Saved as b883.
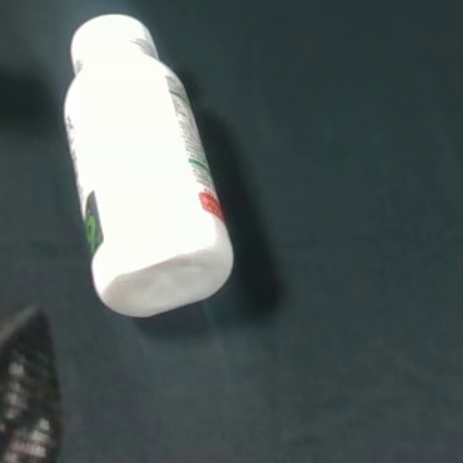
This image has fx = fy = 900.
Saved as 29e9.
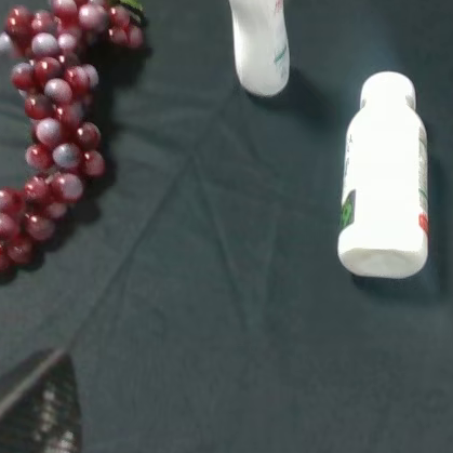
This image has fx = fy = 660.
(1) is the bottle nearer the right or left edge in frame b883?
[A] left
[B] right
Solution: A
